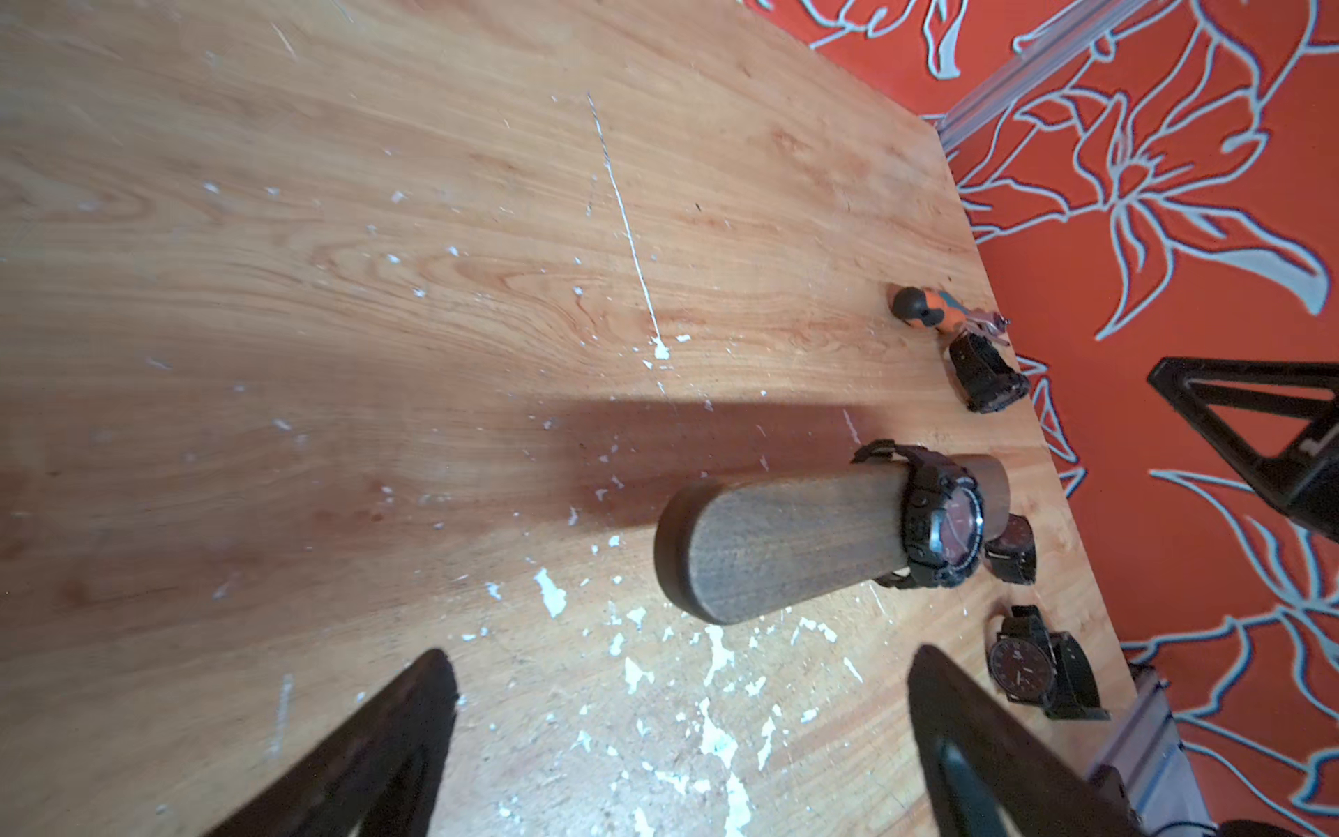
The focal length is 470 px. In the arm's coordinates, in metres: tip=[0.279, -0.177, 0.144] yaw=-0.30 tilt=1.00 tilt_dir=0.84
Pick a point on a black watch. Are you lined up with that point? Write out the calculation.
Black watch: pixel (941, 498)
Spot straight below the gripper: (507, 644)
Offset right in the image ≈ 0.167 m
Offset up in the image ≈ 0.057 m
Image right, in the arm's axes = (cos(yaw), sin(yaw)) = (cos(-0.30), sin(-0.30)) = (0.955, -0.296)
Image up, in the arm's axes = (-sin(yaw), cos(yaw)) = (0.296, 0.955)
Move = offset right · image right + offset up · image up = 0.167 · (0.955, -0.296) + 0.057 · (0.296, 0.955) = (0.176, 0.005) m
Goal = tip + move = (0.279, -0.177) + (0.176, 0.005) = (0.455, -0.172) m
Length of the move = √(0.176² + 0.005²) = 0.176 m
Lined up (within 0.02 m)? 0.176 ≥ 0.02, so no
